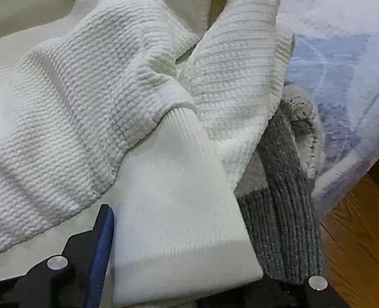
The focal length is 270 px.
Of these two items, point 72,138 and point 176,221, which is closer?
point 176,221

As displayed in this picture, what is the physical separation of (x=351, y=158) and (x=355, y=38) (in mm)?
141

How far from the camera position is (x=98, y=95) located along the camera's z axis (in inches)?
4.45

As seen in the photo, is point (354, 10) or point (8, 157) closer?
point (8, 157)

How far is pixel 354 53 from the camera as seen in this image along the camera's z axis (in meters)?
0.231

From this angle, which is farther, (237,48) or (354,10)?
(354,10)

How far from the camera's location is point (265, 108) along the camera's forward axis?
0.370 ft

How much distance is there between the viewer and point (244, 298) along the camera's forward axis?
6.6 cm

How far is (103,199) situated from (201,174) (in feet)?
0.152

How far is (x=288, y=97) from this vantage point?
15.4 cm

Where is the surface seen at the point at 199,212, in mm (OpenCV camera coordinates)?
(3, 18, 82)

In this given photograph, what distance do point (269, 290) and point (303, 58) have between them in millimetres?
239

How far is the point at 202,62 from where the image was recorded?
0.111 metres

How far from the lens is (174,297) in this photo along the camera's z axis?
7.3 centimetres

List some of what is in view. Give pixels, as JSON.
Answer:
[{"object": "bedsheet", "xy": [362, 10]}]

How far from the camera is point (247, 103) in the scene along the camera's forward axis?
10.8 cm

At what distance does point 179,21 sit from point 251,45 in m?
0.041

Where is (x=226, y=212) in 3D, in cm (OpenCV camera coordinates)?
(1.2, 1.7, 7.9)
